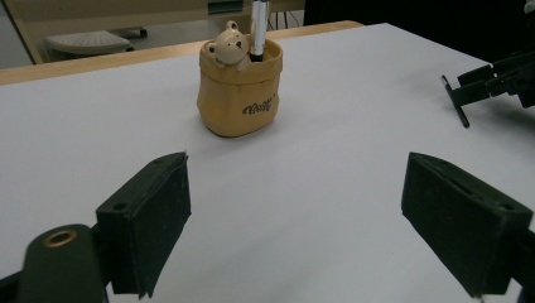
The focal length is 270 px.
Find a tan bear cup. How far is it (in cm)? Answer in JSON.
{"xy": [239, 90], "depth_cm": 24.5}
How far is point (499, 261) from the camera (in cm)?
6.7
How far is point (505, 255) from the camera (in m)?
0.07
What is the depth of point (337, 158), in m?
0.27
